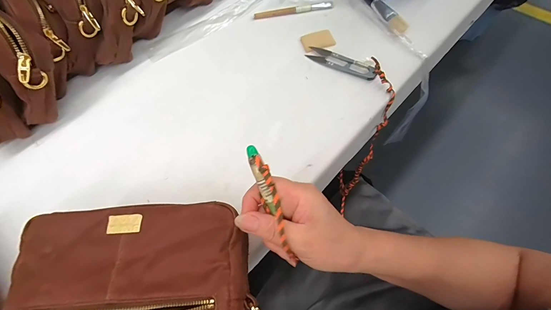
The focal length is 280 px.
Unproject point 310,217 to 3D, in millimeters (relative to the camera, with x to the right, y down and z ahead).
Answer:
(29, 53, 232)

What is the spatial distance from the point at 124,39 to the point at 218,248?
31.9cm

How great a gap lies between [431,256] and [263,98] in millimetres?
268

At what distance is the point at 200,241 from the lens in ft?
0.766

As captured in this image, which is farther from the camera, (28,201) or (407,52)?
(407,52)

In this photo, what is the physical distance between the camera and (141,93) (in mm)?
407

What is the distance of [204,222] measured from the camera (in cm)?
24.1

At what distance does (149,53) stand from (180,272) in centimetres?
34.9

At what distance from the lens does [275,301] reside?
522 mm

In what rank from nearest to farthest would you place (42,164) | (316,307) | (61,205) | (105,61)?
(61,205), (42,164), (105,61), (316,307)

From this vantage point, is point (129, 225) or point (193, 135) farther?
point (193, 135)

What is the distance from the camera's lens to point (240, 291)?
23.1 centimetres

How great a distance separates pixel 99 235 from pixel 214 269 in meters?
0.099

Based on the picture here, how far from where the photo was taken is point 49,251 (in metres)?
0.224

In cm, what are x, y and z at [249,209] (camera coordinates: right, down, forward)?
(-2.2, 4.7, 23.9)

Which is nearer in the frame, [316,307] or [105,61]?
[105,61]

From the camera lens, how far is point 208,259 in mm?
228

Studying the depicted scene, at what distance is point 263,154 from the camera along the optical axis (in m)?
0.334

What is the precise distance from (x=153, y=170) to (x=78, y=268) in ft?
0.472

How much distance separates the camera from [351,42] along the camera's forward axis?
441 mm

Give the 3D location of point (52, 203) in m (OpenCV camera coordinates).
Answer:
(-0.256, 0.056, 0.316)

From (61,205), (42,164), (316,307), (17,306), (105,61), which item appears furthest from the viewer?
(316,307)

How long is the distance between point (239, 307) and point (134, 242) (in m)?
0.101
